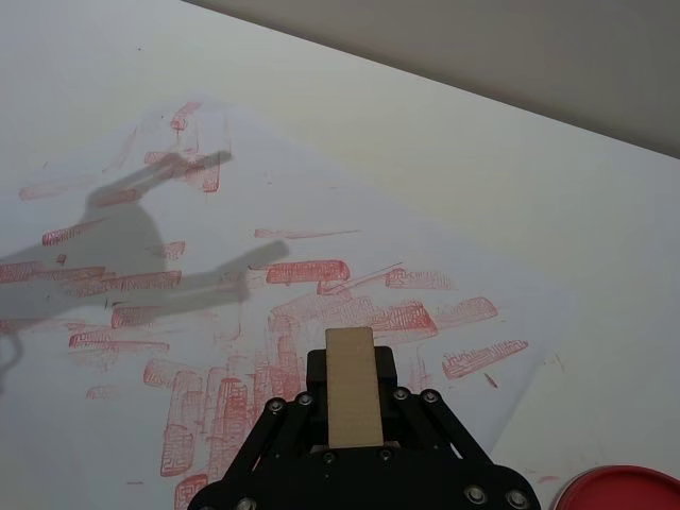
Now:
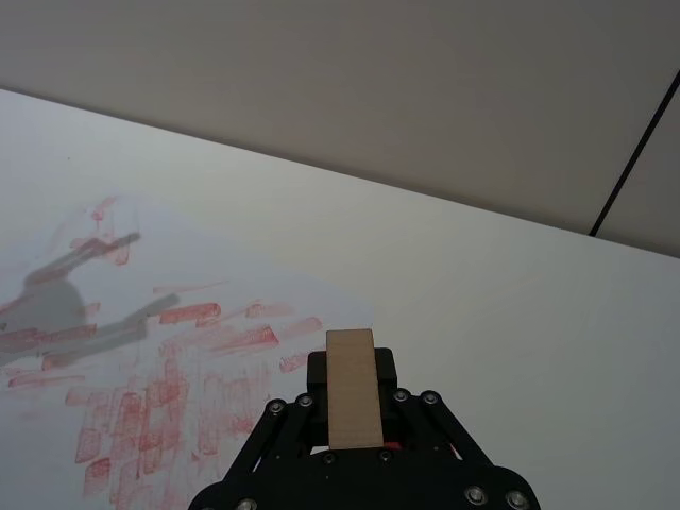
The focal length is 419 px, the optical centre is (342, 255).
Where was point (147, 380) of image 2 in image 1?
[254, 363]
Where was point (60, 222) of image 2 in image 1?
[131, 128]
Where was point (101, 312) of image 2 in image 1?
[186, 256]
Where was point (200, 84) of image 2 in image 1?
out of view
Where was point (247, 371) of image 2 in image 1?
hidden
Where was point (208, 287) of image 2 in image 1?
[329, 236]
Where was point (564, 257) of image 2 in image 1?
out of view
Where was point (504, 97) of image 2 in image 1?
out of view
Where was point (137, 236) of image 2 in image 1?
[229, 156]
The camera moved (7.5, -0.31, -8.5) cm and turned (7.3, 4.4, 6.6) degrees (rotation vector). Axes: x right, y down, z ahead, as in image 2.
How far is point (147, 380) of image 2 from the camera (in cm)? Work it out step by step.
Match in image 1: (254, 363)
Lens distortion: small
Without the rotation = (254, 363) rotated by (-7.3, -4.4, -6.6) degrees = (232, 437)
Parallax in x = 232 - 147 = 85 px
Pixels from centre = 232 - 342 = -110 px
Depth = (focal length * move right - pixels from centre * move ahead) / parallax = (419 * 7.5 - (-110) * (-8.5)) / 85 = (3142.5 - 935) / 85 = 2207.5 / 85 = 26.0 cm
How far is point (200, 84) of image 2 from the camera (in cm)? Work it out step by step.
Match in image 1: out of view, so can't triangulate
Depth ≈ 43.9 cm
